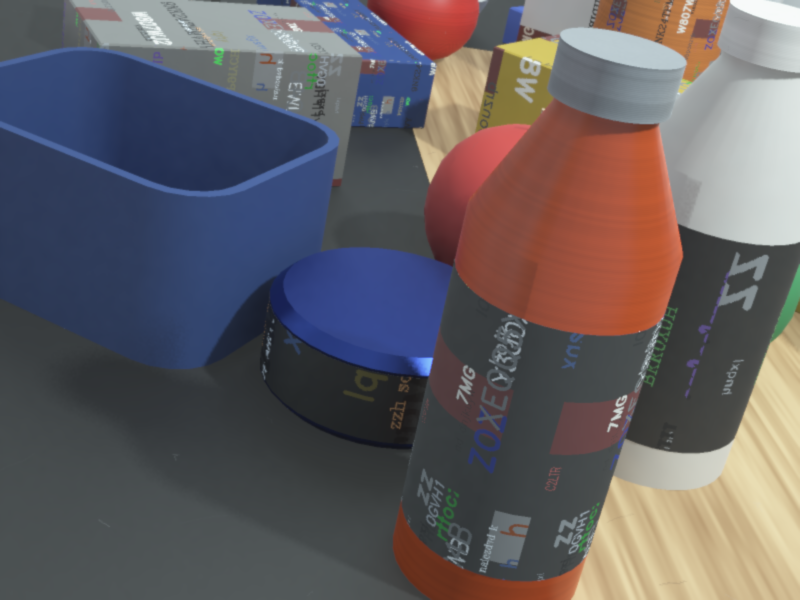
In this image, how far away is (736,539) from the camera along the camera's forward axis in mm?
379

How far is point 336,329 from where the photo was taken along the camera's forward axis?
14.99 inches

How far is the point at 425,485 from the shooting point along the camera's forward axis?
1.053ft

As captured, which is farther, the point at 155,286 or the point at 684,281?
the point at 155,286

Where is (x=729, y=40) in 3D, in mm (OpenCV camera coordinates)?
(97, -76, 351)

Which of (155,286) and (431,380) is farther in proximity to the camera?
(155,286)

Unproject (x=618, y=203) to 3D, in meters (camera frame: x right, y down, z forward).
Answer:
(0.050, -0.022, 0.277)

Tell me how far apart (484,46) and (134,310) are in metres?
0.514

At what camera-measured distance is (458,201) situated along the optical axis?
46.2 centimetres

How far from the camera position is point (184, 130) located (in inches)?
19.21

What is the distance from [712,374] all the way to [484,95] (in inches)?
10.85

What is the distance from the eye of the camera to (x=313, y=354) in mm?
378

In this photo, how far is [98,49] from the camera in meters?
0.491

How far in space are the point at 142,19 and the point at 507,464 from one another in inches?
12.60

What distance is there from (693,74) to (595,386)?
441 millimetres

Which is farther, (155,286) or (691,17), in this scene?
(691,17)

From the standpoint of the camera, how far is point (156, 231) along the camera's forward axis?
0.385 m

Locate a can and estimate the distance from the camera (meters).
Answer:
[355, 341], 0.376 meters
